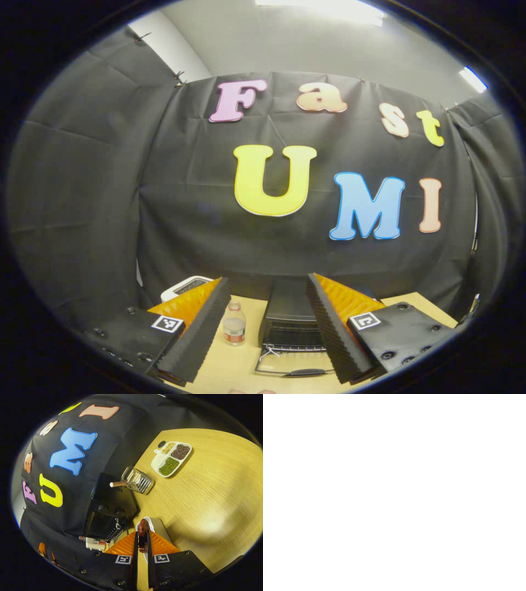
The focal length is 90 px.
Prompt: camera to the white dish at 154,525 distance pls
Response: ~7.3 inches

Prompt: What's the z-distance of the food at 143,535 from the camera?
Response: ~4.5 inches

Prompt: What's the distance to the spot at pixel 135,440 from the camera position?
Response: ~17.4 inches

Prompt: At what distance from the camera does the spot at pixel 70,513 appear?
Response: ~25.7 inches

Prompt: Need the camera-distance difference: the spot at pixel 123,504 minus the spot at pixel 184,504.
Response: ~5.2 inches

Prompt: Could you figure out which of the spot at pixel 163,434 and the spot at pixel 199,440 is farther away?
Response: The spot at pixel 163,434

